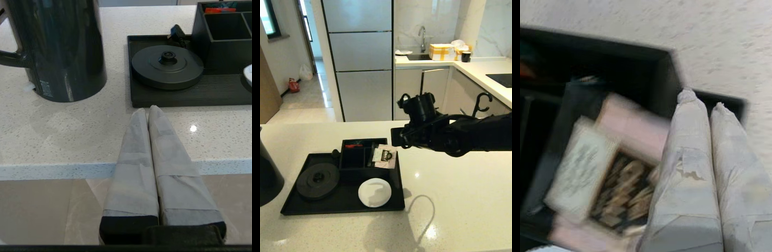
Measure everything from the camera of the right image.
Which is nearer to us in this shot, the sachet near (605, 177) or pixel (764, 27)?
sachet near (605, 177)
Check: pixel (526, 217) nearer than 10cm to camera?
no
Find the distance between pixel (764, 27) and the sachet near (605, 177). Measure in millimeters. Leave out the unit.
186
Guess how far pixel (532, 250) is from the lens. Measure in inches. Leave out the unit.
9.9
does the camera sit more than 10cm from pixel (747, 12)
yes
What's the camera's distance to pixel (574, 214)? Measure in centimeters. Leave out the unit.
19.5
